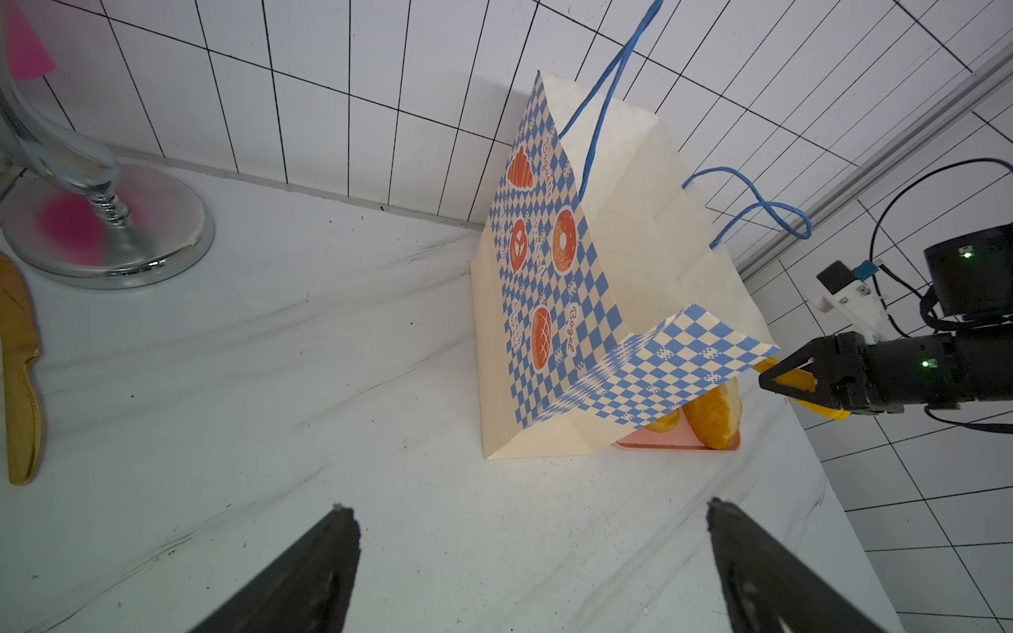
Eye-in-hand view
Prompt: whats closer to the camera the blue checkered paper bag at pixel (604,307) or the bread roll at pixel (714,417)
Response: the blue checkered paper bag

